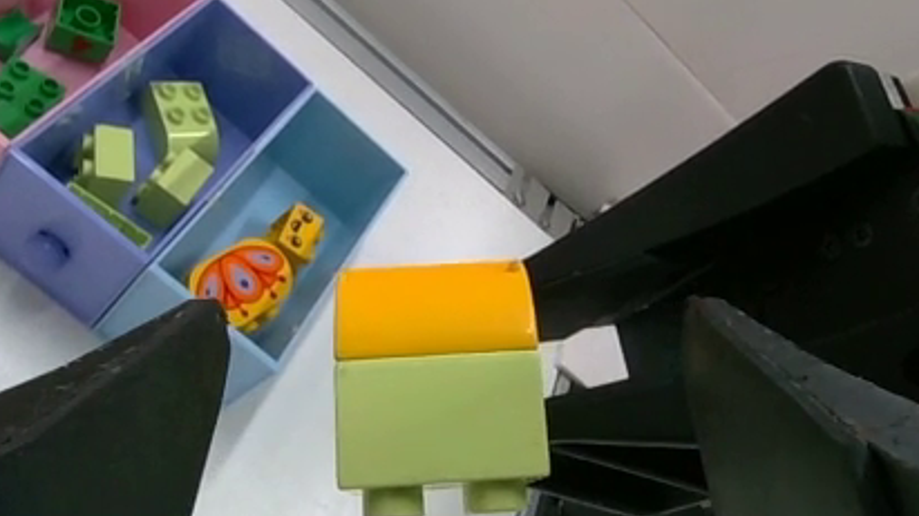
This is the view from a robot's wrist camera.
> To slide the joined trays near <41, 231> toward the centre of the photo, which side of it should I push, left or right?
left
> Suppose the photo fades out column by column, beginning on the left. Is the joined trays near <41, 231> gone before the middle of the picture?
yes
